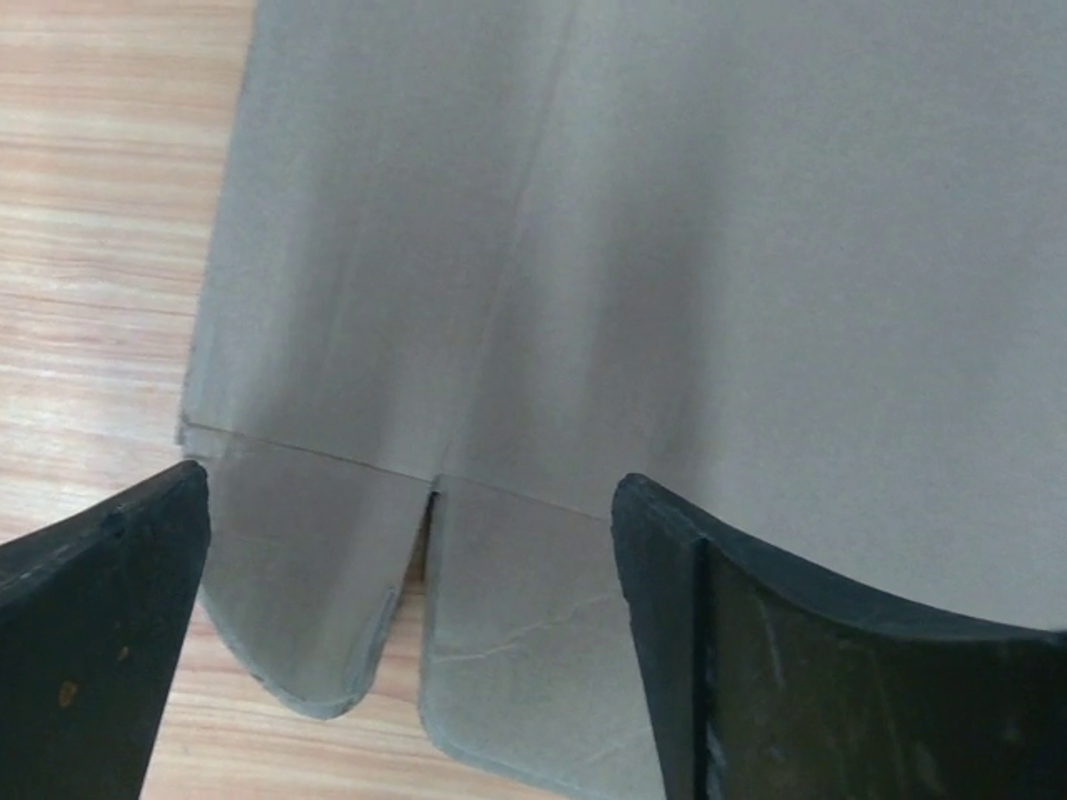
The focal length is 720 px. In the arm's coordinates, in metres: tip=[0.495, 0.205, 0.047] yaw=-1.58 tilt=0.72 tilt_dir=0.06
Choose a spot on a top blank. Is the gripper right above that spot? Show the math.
Top blank: at (739, 252)
Going straight down, the gripper lands at: (414, 468)
Offset right in the picture: about 0.067 m
Offset up in the picture: about 0.047 m
Picture right, in the arm's axes = (cos(yaw), sin(yaw)) = (cos(-1.58), sin(-1.58)) = (-0.009, -1.000)
Picture up, in the arm's axes = (-sin(yaw), cos(yaw)) = (1.000, -0.009)
Move = offset right * picture right + offset up * picture up = 0.067 * (-0.009, -1.000) + 0.047 * (1.000, -0.009) = (0.046, -0.067) m
Target = tip + move = (0.495, 0.205) + (0.046, -0.067) = (0.541, 0.138) m
Length of the move = sqrt(0.046^2 + (-0.067)^2) = 0.081 m
Lined up (within 0.02 m)? 0.081 >= 0.02, so no
